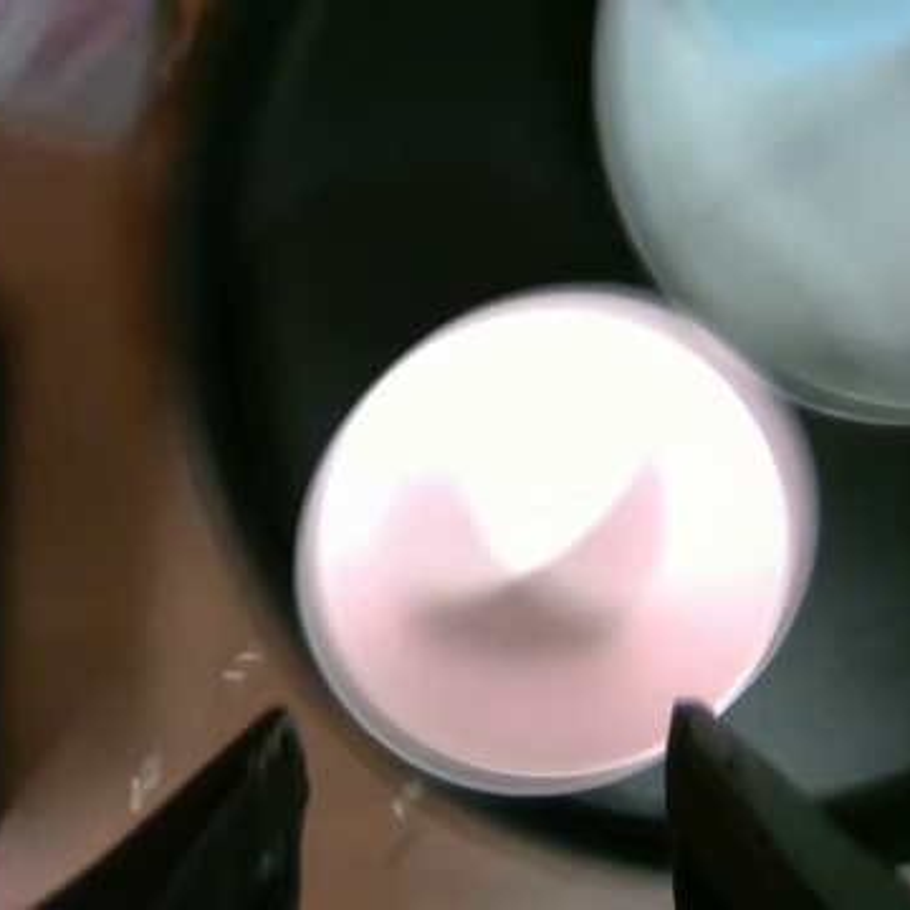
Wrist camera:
**Question:** The shallow black tray at column 393, row 193: how far above or below the gripper axis, as the wrist camera sees it, in centimetres? Positive means up.
**Answer:** +4

**Question:** Find the left/right offset of the shallow black tray at column 393, row 193 relative to the tips of the gripper. [centimetres] Use signs: + is right.
**Answer:** -3

**Question:** How far into the scene is the shallow black tray at column 393, row 193, counting from the camera, in centimetres?
**Answer:** 22

